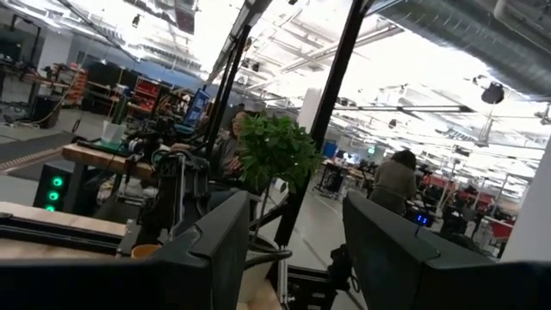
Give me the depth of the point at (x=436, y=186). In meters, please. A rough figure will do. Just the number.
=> 5.0
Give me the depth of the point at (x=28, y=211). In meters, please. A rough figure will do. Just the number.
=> 0.7
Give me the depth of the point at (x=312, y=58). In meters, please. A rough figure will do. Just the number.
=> 5.0
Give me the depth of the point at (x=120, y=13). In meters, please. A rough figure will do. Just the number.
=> 5.0
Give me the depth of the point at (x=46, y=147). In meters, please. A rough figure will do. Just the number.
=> 3.9
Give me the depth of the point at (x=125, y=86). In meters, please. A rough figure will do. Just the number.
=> 5.2
